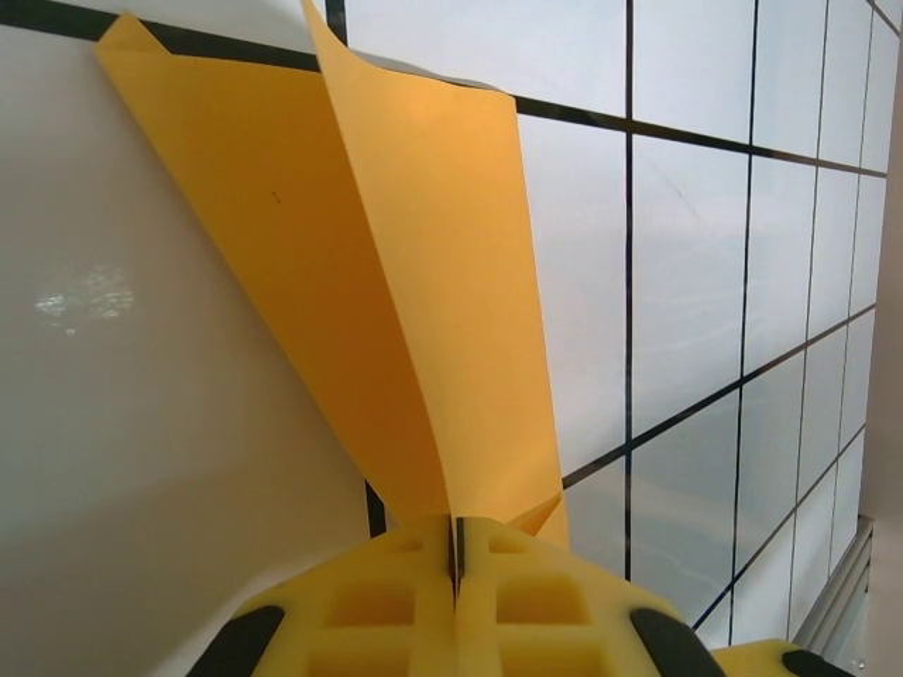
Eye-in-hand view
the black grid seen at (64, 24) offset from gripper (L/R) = 5.0 centimetres to the left
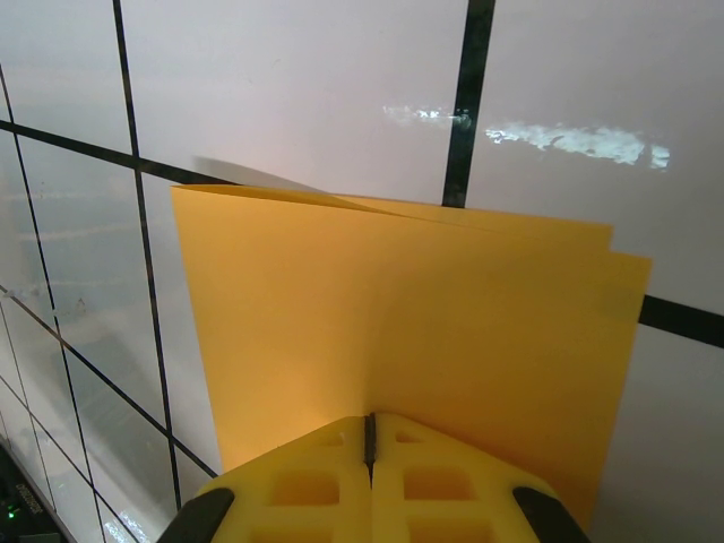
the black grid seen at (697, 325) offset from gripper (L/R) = 3.9 centimetres to the right
